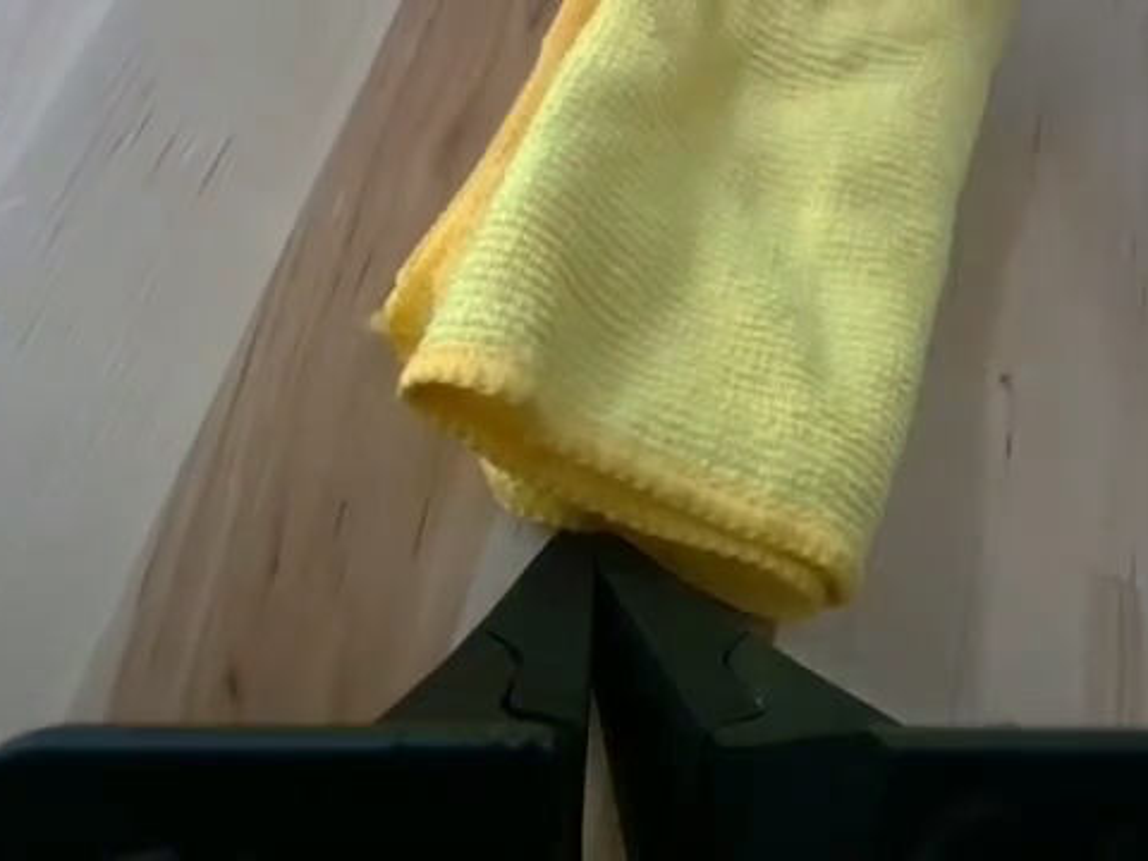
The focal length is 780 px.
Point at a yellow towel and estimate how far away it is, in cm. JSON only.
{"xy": [658, 314], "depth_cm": 9.9}
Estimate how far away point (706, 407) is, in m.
0.095
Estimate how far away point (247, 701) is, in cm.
10.4
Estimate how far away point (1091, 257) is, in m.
0.140
